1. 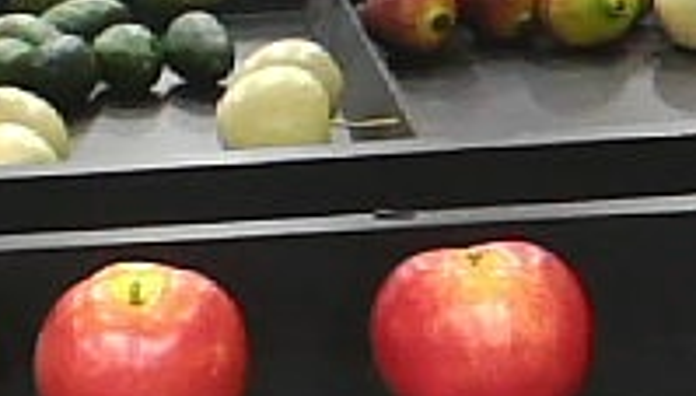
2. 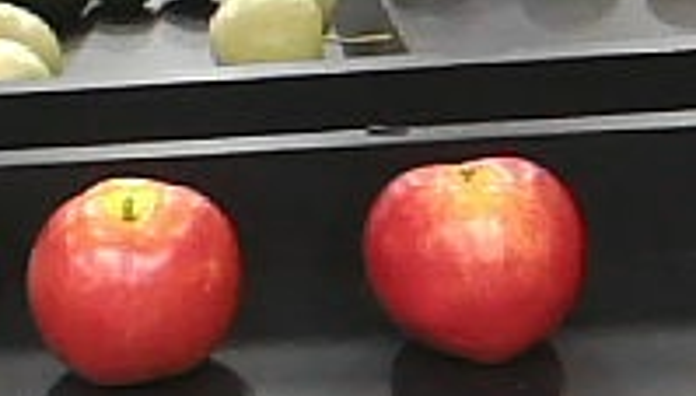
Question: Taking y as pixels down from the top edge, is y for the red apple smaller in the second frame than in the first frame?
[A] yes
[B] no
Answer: [A]

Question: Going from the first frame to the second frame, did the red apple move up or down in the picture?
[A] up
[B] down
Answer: [A]

